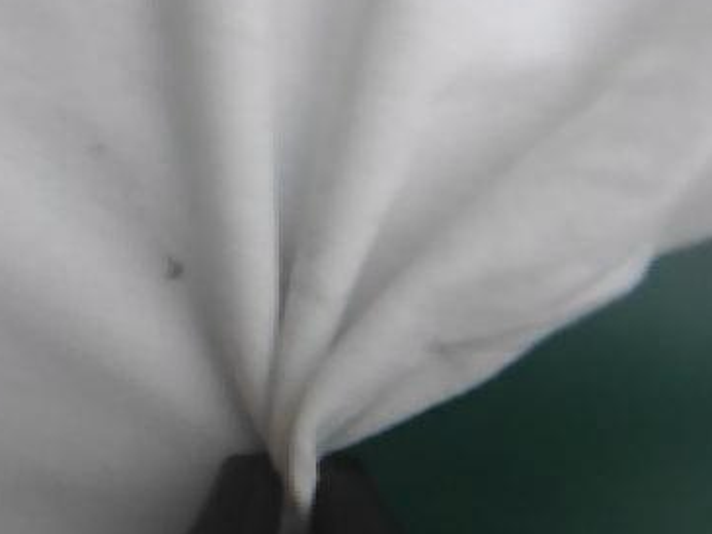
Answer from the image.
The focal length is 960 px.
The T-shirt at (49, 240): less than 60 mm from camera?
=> no
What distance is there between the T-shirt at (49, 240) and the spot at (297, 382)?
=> approx. 36 mm
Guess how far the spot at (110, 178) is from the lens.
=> approx. 120 mm
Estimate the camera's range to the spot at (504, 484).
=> approx. 127 mm
